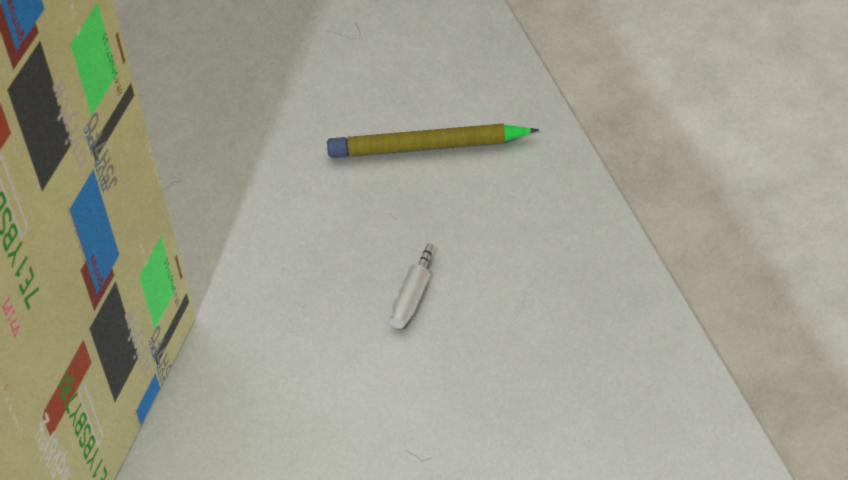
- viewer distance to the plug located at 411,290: 24 inches
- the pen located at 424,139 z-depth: 26 inches
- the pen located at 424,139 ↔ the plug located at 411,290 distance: 3 inches
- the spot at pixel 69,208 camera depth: 20 inches
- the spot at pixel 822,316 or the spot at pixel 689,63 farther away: the spot at pixel 689,63
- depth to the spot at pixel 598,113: 61 inches
